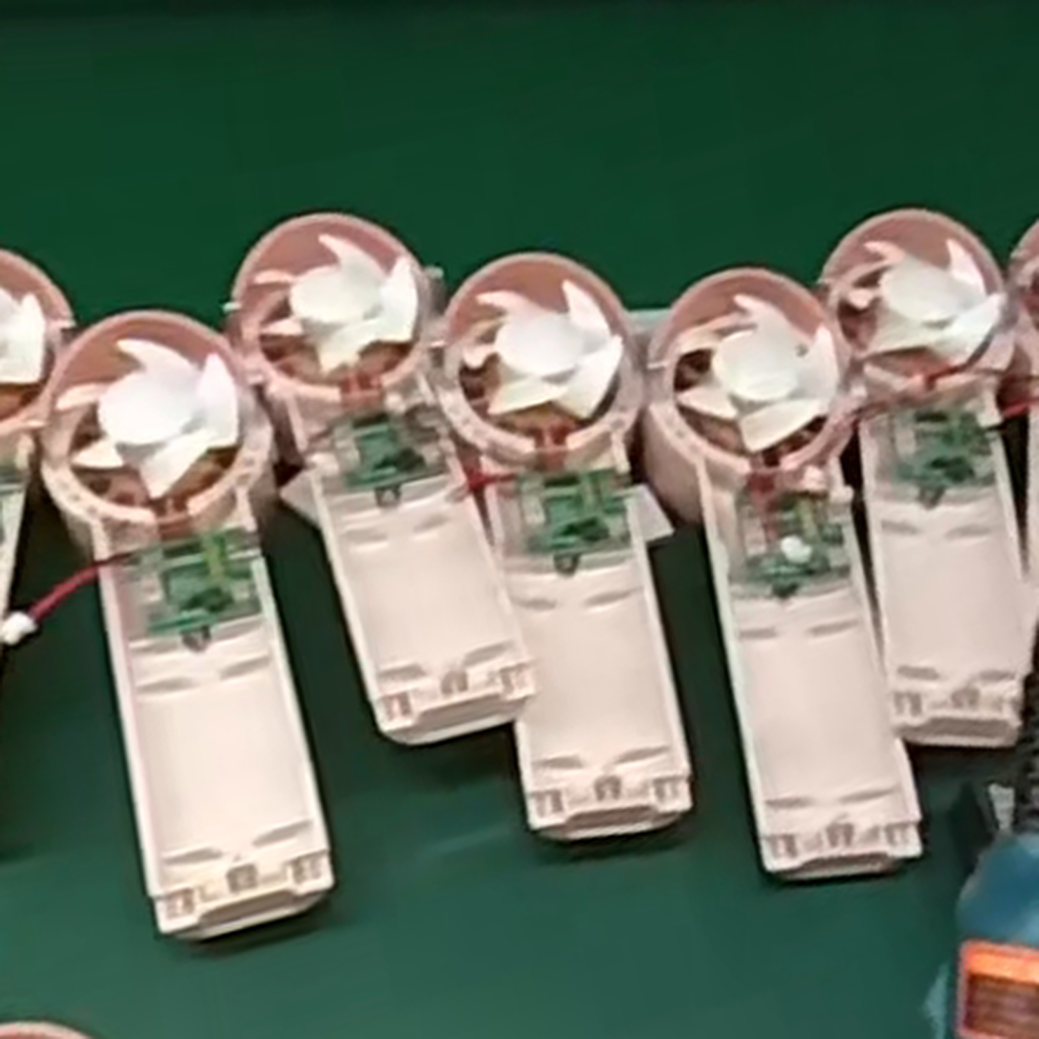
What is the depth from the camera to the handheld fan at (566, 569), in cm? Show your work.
Edges: (506, 254), (633, 836)
True size across the view ≈ 16.9 cm
Apparent size = √((633 - 506)² + (836 - 254)²) = 596 px
Focal length ≈ 1550 px
Distance = focal length · true size / apparent size = 1550 · 16.9 / 596 = 44.0 cm
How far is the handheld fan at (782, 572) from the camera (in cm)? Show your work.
Edges: (724, 270), (820, 877)
True size across the view ≈ 17.4 cm
Apparent size = √((820 - 724)² + (877 - 270)²) = 615 px
Distance = focal length · true size / apparent size = 1550 · 17.4 / 615 = 43.9 cm
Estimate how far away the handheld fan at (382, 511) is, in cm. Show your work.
Edges: (305, 216), (439, 742)
True size across the view ≈ 15.6 cm
Apparent size = √((439 - 305)² + (742 - 216)²) = 543 px
Distance = focal length · true size / apparent size = 1550 · 15.6 / 543 = 44.5 cm
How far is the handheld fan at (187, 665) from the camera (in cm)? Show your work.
Edges: (123, 313), (275, 921)
True size across the view ≈ 16.8 cm
Apparent size = √((275 - 123)² + (921 - 313)²) = 627 px
Distance = focal length · true size / apparent size = 1550 · 16.8 / 627 = 41.5 cm
